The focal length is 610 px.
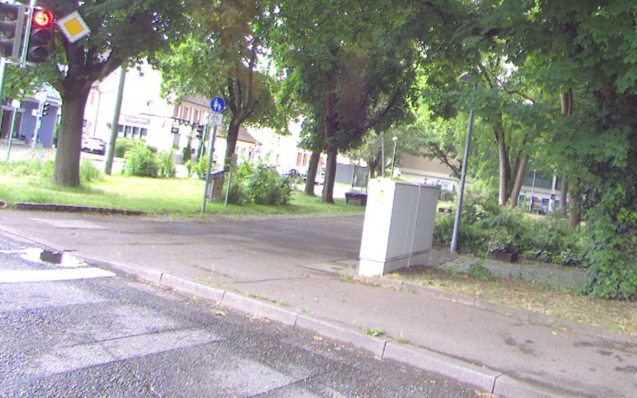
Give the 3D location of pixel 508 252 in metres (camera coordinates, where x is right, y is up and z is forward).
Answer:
(4.60, -1.26, 14.19)

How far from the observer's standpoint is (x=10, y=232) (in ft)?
30.6

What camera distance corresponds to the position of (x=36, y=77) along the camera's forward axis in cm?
1791

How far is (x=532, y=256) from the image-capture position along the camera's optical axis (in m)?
14.6

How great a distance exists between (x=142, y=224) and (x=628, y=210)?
8.99 m

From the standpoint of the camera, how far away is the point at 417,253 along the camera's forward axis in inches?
379

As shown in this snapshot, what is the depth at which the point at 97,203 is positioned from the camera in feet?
47.0

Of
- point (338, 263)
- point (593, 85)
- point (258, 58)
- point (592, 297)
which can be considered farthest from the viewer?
point (258, 58)

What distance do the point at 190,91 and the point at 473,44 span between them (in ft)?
68.8

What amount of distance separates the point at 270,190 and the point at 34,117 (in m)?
33.2

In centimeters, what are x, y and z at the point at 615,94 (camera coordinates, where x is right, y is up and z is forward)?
(382, 128, 727)

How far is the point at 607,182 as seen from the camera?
8.13m

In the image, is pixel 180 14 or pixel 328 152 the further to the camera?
pixel 328 152

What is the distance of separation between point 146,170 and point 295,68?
9.61 metres

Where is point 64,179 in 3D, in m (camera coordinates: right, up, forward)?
(-6.36, 0.52, 16.83)

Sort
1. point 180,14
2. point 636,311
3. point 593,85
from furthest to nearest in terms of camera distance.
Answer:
point 180,14
point 636,311
point 593,85

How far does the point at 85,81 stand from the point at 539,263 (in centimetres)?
1221

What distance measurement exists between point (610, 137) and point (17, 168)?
19179 mm

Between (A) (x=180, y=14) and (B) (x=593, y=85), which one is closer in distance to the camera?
(B) (x=593, y=85)

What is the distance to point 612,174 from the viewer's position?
26.4ft

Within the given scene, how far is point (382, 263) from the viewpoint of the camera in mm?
8354

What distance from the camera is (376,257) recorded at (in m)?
8.39

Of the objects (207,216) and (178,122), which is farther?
(178,122)
